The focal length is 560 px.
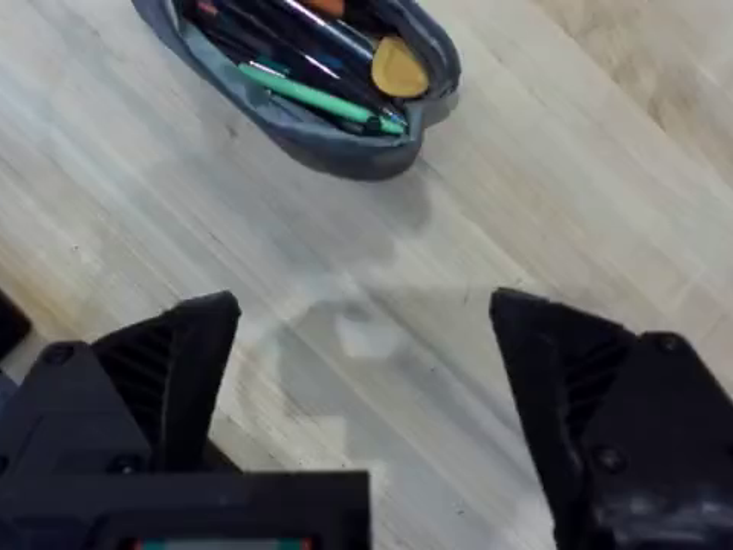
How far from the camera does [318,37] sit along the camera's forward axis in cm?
35.2

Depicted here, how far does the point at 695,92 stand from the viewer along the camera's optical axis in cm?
38.7

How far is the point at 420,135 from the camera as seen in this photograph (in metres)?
0.367

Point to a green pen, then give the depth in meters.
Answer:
(324, 101), 0.356 meters

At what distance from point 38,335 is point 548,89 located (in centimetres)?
39.9

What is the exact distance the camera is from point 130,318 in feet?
1.300

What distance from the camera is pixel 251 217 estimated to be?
39.2cm

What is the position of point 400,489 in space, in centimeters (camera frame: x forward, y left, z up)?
(40.0, -2.4, -15.3)

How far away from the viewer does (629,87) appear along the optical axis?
387mm

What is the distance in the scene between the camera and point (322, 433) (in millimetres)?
399

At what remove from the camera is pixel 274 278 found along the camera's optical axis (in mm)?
394

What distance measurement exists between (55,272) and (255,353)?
0.153 meters

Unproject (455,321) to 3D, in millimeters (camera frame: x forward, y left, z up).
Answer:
(395, -63, -33)

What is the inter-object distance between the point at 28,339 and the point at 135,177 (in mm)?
139

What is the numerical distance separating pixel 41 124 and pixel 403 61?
25.7 centimetres
